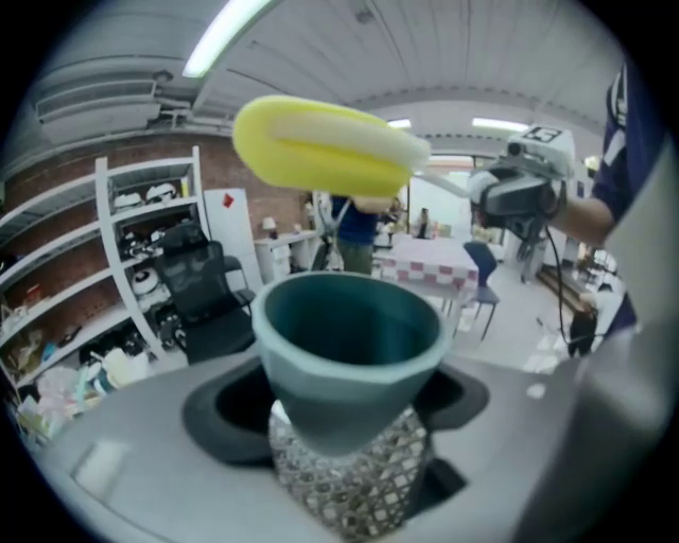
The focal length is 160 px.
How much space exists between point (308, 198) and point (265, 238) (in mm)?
1453

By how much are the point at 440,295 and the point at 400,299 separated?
110.8 cm

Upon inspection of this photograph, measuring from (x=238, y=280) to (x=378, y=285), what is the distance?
2.088 m

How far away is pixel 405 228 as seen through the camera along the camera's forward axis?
4.122 meters

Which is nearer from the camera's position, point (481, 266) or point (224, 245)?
point (481, 266)

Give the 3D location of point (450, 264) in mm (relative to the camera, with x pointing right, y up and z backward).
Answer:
(650, 45, -848)

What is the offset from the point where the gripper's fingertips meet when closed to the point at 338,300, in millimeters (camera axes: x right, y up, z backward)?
(-10, 32, -5)

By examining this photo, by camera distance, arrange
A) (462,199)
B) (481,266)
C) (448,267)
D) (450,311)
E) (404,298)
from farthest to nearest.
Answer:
(462,199) → (450,311) → (481,266) → (448,267) → (404,298)

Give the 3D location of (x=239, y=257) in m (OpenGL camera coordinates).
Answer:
(-1.273, 0.187, -1.787)

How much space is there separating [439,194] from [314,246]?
3.328 m

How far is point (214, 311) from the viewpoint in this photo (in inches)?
40.30

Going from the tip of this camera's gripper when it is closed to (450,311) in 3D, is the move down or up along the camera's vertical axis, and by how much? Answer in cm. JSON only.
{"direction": "down", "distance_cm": 38.7}

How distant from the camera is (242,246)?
1.802 metres

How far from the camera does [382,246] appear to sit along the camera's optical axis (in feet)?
14.393

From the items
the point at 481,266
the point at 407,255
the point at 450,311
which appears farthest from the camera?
the point at 450,311

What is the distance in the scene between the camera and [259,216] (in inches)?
99.93

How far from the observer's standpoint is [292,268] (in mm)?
2949

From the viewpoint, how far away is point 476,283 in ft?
2.507

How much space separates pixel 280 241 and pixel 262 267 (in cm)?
55.1

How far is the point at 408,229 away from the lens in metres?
4.039

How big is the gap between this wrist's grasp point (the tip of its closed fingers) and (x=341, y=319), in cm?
2.1

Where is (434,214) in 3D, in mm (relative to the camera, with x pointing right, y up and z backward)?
(2395, 1485, -3653)

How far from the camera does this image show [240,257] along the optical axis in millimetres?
1799

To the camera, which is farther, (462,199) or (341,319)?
(462,199)

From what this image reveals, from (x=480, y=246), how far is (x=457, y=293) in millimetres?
791

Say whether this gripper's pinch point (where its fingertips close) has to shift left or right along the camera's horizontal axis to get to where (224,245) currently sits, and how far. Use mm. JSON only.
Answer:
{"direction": "left", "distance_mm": 1371}
